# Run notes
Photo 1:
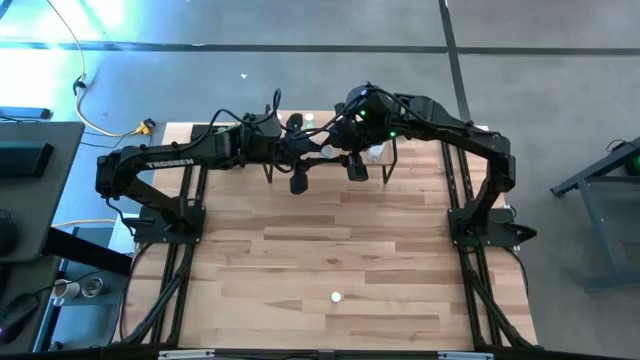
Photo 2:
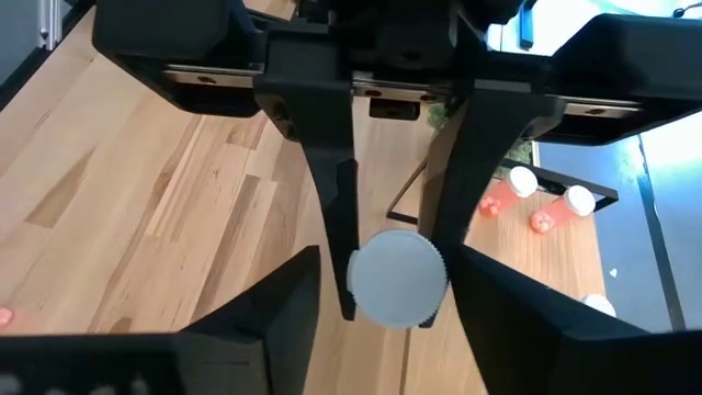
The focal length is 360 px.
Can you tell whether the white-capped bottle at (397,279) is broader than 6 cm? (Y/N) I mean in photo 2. N
